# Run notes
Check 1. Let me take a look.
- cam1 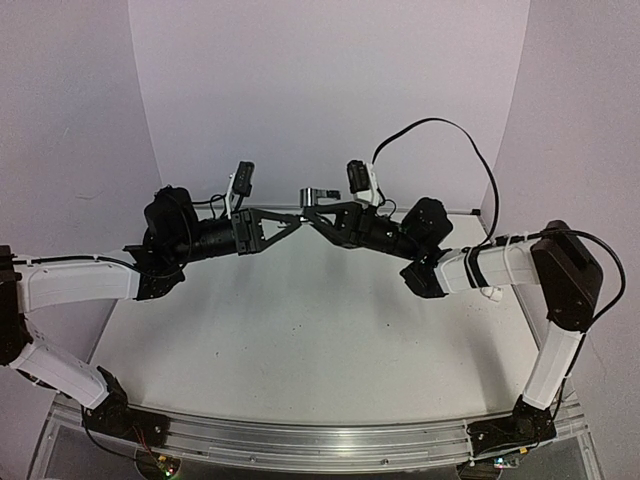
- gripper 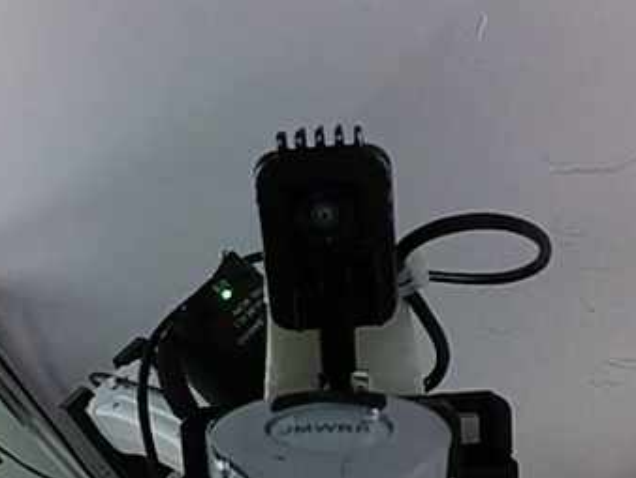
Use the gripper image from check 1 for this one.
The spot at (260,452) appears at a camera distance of 0.072 m.
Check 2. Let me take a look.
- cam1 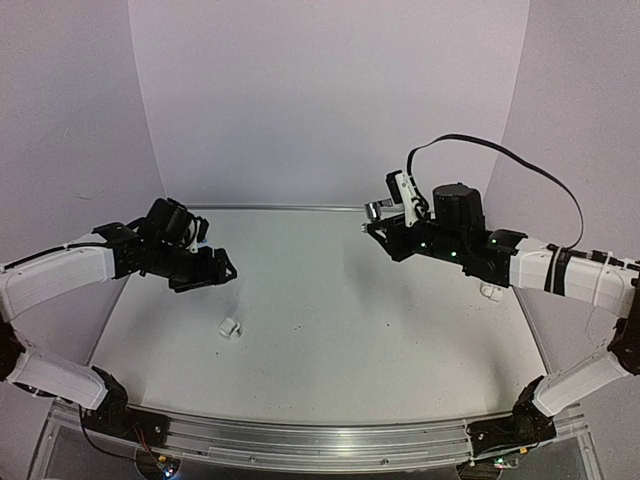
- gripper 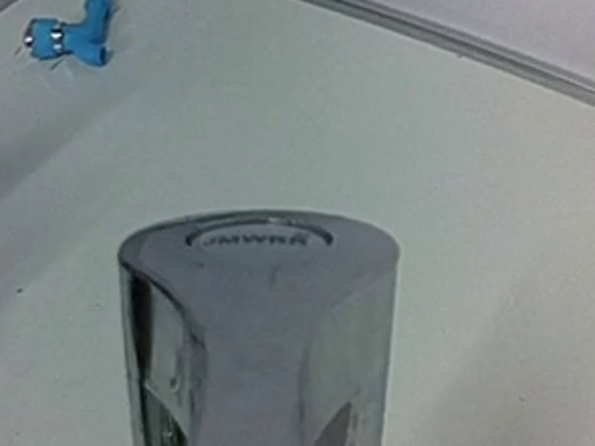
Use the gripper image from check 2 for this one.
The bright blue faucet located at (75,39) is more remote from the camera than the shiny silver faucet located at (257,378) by 0.535 m.
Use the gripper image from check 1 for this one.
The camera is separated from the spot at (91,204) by 0.707 m.
